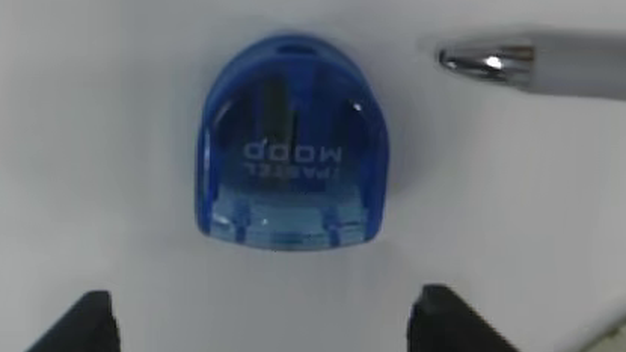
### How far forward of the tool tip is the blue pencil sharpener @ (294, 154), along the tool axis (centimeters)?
~2.2 cm

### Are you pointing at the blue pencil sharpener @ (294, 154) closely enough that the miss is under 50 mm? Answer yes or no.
yes

